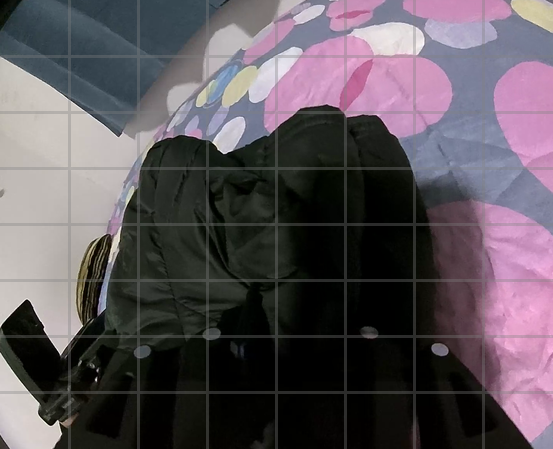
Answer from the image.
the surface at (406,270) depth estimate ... 10.3 cm
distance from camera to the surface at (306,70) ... 26.8 cm
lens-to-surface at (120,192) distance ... 93.0 cm
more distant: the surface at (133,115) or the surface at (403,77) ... The surface at (133,115)
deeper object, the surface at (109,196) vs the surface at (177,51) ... The surface at (109,196)
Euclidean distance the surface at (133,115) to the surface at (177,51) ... 38.2 cm
